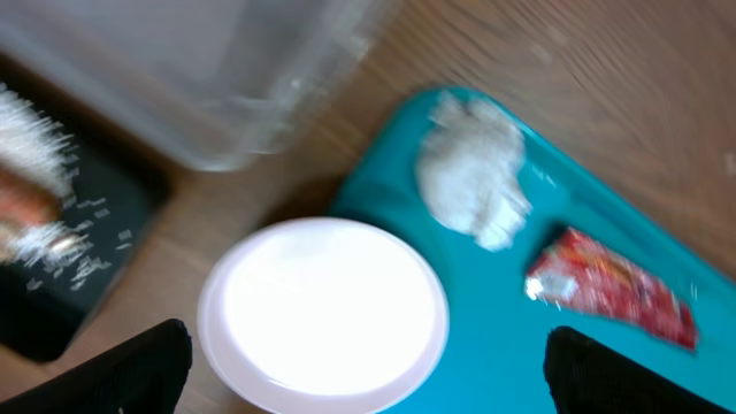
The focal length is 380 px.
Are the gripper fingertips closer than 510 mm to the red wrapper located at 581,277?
yes
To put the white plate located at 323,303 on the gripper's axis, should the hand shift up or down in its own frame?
down
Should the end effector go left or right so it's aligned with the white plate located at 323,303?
left
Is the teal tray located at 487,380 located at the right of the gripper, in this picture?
yes
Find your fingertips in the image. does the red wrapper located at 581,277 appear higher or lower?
higher
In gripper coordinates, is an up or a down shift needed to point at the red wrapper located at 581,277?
down
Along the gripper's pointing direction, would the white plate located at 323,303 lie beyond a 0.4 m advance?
no
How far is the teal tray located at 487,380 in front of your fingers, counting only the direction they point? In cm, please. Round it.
16
